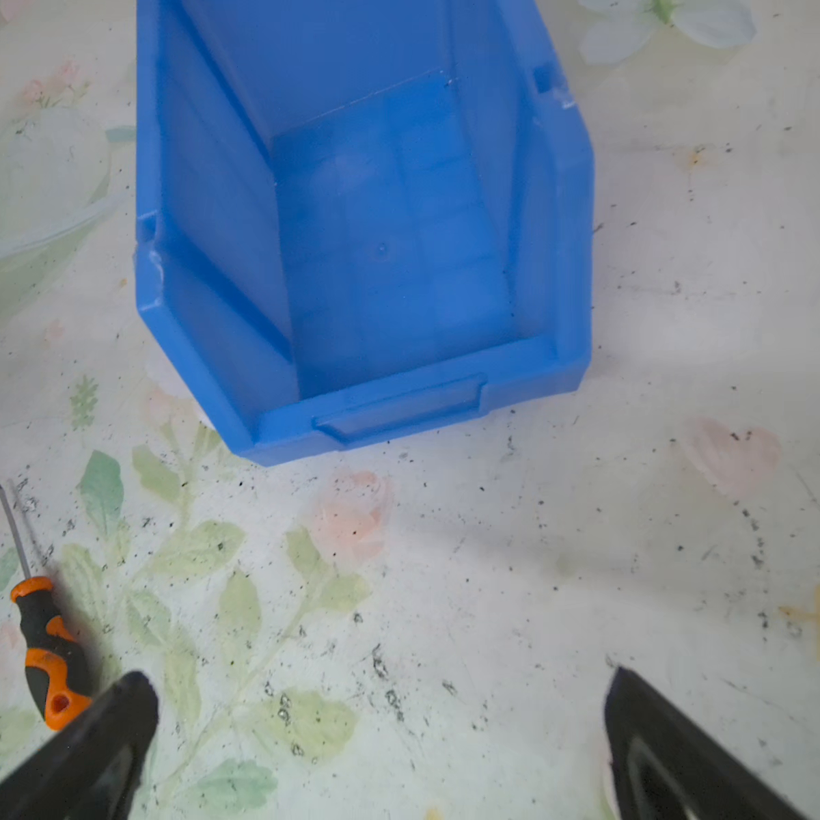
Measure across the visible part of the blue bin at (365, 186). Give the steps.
Real size ≈ 15.8 cm
Edges: (137, 232), (591, 232)
Size in pixels = 591 - 137 = 454 px
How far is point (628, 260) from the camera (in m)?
0.236
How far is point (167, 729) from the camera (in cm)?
23.7
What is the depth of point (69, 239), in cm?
34.9
